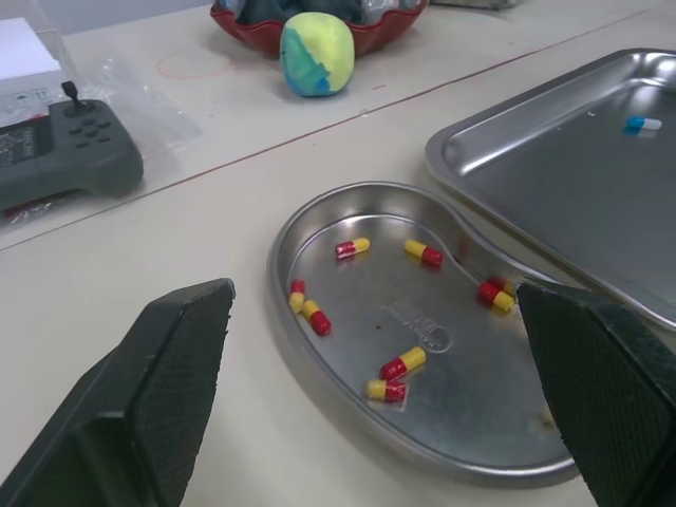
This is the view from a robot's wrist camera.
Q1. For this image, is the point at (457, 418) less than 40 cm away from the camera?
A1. yep

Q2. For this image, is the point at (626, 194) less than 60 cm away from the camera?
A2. yep

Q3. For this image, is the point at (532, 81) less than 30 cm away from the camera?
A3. nope

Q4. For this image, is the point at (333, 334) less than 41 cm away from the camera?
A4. yep

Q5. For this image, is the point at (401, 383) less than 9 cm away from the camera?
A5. nope

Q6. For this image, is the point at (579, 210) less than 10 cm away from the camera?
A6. nope

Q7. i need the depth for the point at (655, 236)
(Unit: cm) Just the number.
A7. 24.0

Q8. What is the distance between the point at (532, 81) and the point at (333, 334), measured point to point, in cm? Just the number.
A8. 32.9

